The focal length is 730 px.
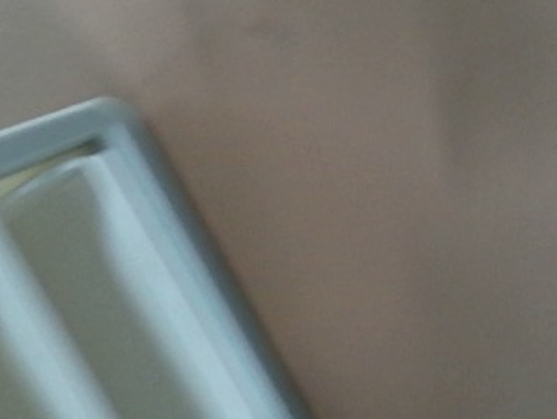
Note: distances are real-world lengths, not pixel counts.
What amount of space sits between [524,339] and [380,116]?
91 mm

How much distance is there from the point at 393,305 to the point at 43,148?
0.145 m

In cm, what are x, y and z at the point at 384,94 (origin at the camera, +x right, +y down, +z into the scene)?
(3.5, -3.9, 25.0)

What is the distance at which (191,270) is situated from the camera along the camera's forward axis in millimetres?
306

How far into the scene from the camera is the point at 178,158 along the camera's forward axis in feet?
1.015

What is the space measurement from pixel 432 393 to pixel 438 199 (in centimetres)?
7.9

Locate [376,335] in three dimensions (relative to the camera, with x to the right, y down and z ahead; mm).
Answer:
(38, 49, 285)

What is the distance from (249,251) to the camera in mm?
305

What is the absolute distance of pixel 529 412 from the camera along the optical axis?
0.260 m

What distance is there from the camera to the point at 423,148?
0.249m

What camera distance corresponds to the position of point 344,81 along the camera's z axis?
0.256m

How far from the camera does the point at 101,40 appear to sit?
0.310 metres

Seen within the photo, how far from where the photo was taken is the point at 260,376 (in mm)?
310

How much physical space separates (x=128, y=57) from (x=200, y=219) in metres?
0.076

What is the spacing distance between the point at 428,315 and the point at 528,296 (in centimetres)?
3.7

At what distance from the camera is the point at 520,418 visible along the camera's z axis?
0.263 metres

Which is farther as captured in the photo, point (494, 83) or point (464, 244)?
point (464, 244)

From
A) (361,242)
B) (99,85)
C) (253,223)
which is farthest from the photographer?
(99,85)

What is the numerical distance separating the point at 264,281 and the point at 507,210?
10.8cm

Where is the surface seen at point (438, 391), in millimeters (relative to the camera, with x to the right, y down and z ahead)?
(60, 70, 278)

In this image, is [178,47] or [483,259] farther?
[178,47]

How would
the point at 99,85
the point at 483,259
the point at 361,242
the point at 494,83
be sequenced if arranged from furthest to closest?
the point at 99,85
the point at 361,242
the point at 483,259
the point at 494,83

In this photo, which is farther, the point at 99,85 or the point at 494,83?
the point at 99,85
